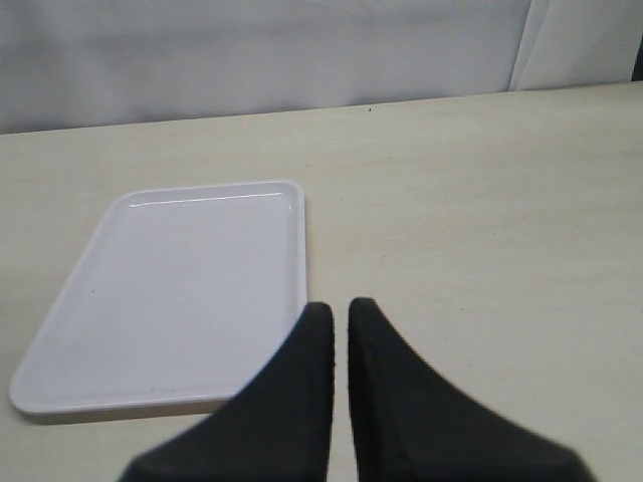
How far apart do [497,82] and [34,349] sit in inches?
26.50

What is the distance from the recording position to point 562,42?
0.700m

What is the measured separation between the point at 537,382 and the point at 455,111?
461 mm

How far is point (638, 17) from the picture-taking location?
0.682m

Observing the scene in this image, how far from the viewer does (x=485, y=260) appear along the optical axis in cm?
42.6

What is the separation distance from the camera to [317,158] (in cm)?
60.8

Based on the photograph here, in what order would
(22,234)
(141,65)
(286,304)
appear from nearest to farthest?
1. (286,304)
2. (22,234)
3. (141,65)

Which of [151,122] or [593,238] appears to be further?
[151,122]

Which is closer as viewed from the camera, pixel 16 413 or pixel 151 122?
pixel 16 413

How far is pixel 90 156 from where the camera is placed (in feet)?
2.134

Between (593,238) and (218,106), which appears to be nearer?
(593,238)

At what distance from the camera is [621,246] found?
0.431m

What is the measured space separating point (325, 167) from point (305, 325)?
19.48 inches

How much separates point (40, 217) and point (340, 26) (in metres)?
0.442

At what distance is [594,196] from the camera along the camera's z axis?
0.500 metres

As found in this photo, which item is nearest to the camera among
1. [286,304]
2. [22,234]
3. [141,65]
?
[286,304]

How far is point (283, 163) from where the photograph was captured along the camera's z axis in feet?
1.973

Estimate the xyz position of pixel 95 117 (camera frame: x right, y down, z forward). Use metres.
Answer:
(-0.332, -0.150, 0.737)

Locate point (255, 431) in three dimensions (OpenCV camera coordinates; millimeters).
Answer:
(-8, 27, 62)

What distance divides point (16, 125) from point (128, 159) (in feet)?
0.766

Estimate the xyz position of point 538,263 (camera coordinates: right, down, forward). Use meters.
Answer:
(0.182, 0.037, 0.418)

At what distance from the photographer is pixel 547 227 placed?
46.0 centimetres

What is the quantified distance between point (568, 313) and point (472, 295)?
0.068m
